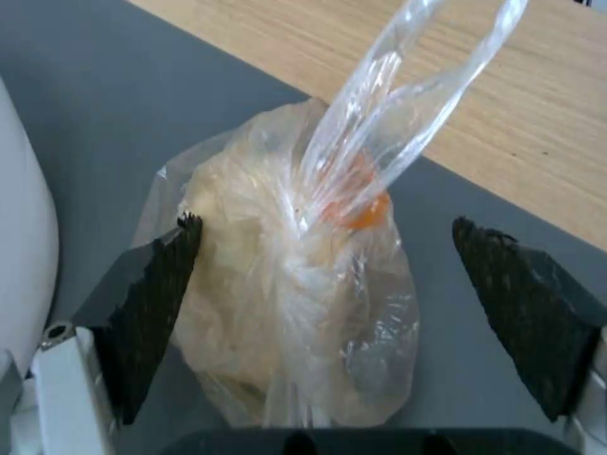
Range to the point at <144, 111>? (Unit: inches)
I'd say 7.4 in.
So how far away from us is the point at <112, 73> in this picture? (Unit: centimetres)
Close to 20.0 cm.
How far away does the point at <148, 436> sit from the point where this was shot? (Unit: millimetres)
It's roughly 119 mm from the lens.
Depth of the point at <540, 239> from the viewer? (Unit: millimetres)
Roughly 170 mm.
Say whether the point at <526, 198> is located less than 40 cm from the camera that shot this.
Yes.
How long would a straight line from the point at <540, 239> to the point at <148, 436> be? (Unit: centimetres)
It comes to 20.7 cm.
